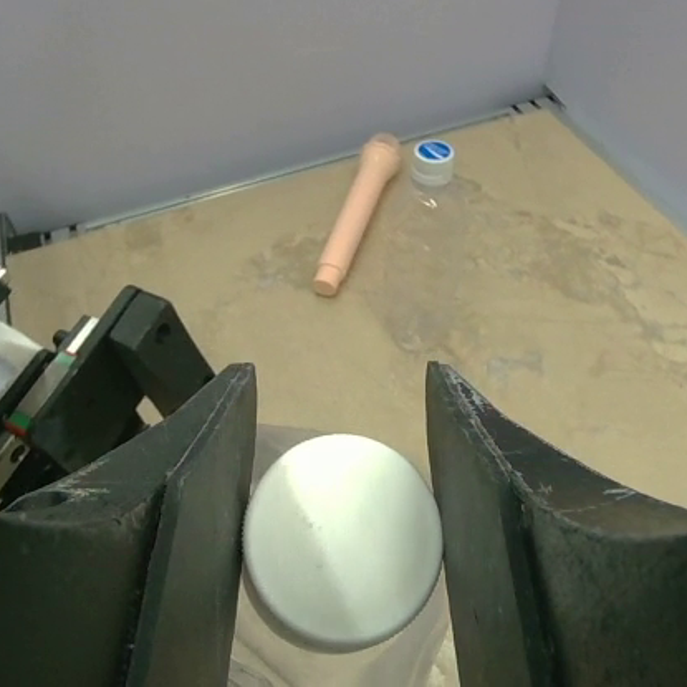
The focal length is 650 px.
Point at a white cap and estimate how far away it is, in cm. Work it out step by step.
Position in the image: (341, 522)
Opposite edges: (269, 468), (416, 614)
Apparent size = √((416 - 269)² + (614 - 468)²) = 207 px
Real size ≈ 3.8 cm
Depth = focal length × real size / apparent size = 650 × 3.8 / 207 = 11.9 cm
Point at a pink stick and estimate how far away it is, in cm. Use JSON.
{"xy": [378, 166], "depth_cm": 74.2}
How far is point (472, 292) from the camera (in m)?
0.67
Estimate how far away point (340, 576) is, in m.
0.12
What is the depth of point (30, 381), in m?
0.20
